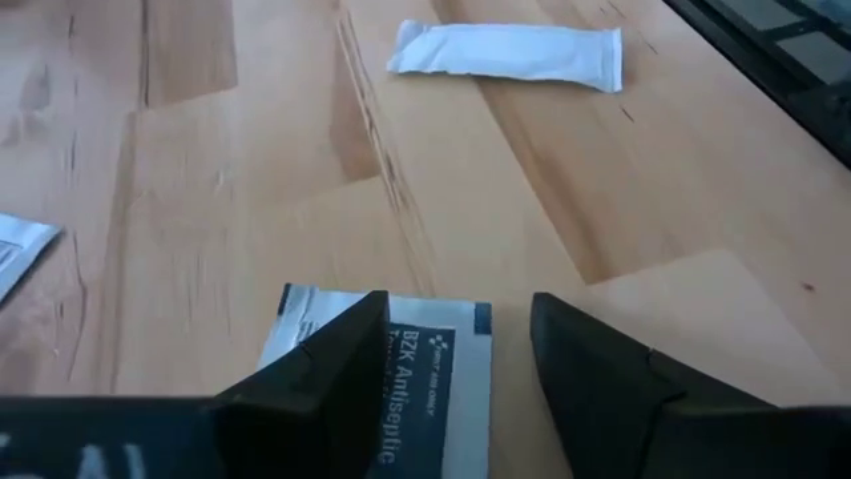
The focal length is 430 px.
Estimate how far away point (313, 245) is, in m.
0.14
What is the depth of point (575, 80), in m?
0.17
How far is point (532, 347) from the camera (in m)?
0.11
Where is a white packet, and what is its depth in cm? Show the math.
Position in the image: (524, 52)
Endpoints: (395, 49), (622, 61)
Apparent span = sqrt((622 - 395)**2 + (61 - 49)**2) = 227 px
Actual span ~ 9.6 cm
Depth = focal length * actual span / apparent span = 430 * 9.6 / 227 = 18.2 cm
